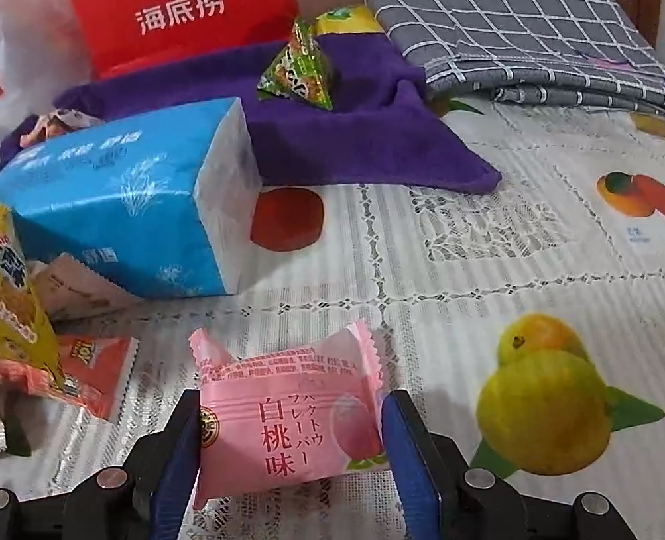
Question: Could you estimate how far the surface at <461, 370> is from the camera?
Answer: Around 0.136 meters

Question: Could you estimate how far the surface at <264, 291> is from the camera?
Answer: Around 0.172 meters

Question: Could you estimate how far the surface at <0, 452> is from the camera?
Answer: Around 0.116 meters

Question: Could you estimate how far the surface at <376, 119> is from the camera?
Answer: Around 0.203 meters

